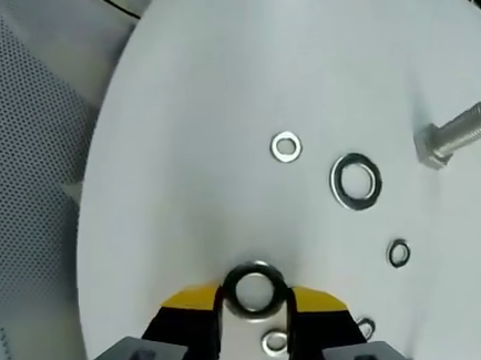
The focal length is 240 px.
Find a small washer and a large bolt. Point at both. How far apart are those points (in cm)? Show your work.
Small washer: pixel (286, 136), depth: about 13.4 cm
Large bolt: pixel (436, 143), depth: about 11.3 cm
Difference in the image plane: about 9.9 cm
Depth difference = 13.4 - 11.3 = 2.1 cm
Distance = sqrt(difference in the image plane^2 + depth difference^2) = sqrt(9.9^2 + 2.1^2) = 10.1 cm
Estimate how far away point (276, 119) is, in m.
0.137
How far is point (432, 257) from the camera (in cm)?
11.6
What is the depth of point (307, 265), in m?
0.121
